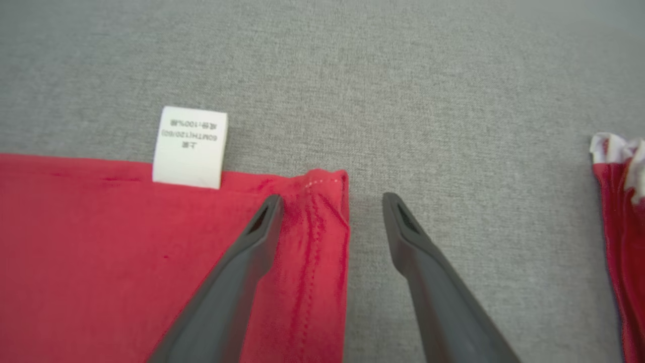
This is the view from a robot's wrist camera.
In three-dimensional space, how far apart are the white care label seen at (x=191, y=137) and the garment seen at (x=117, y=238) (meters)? 0.050 m
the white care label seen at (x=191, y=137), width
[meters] 0.027 m
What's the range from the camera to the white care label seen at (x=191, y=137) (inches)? 4.0 in
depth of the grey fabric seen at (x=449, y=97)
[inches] 5.6 in
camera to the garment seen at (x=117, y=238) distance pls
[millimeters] 97 mm
